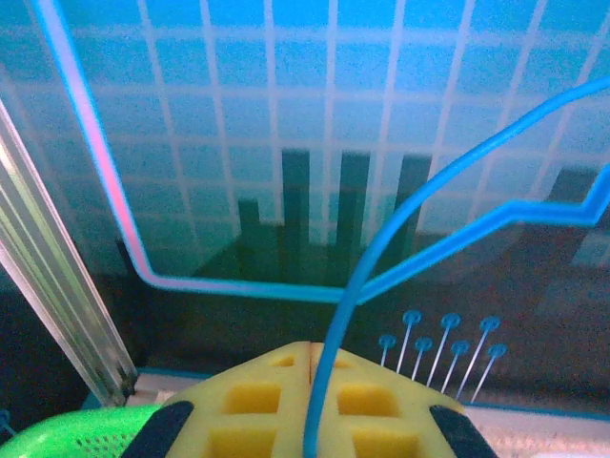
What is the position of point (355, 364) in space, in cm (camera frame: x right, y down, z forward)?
(1.1, 2.9, 7.8)

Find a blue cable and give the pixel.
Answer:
[365, 264]

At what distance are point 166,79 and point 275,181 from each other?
0.332ft

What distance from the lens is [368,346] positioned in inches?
15.41

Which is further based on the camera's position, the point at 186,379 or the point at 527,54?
the point at 186,379

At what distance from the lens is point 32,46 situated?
236 mm

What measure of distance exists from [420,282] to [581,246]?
0.127m

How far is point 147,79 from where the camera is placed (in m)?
0.244

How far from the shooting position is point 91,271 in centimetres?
36.4

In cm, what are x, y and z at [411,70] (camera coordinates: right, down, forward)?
(6.5, -9.6, 22.5)

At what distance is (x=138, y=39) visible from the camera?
22.9 centimetres

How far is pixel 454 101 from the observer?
23.4 cm

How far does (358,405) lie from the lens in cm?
7.2

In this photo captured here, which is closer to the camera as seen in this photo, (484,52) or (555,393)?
(484,52)

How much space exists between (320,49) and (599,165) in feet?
0.666

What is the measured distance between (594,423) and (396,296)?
0.293m

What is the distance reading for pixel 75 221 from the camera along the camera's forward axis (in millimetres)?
326
